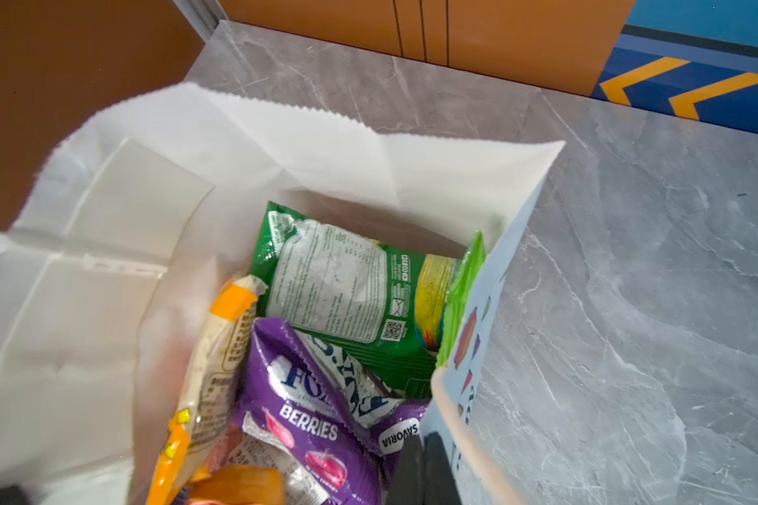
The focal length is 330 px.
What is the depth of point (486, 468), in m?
0.09
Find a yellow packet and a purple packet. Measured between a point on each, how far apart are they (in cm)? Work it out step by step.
Yellow packet: pixel (206, 399), depth ≈ 13.4 cm
Purple packet: pixel (294, 413), depth ≈ 12.6 cm
Gap in the image plane ≈ 3.9 cm
Depth gap = 13.4 − 12.6 = 0.8 cm
Distance = √(gap in the image plane² + depth gap²) = √(3.9² + 0.8²) = 4.0 cm
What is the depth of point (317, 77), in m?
0.48
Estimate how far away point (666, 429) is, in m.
0.31
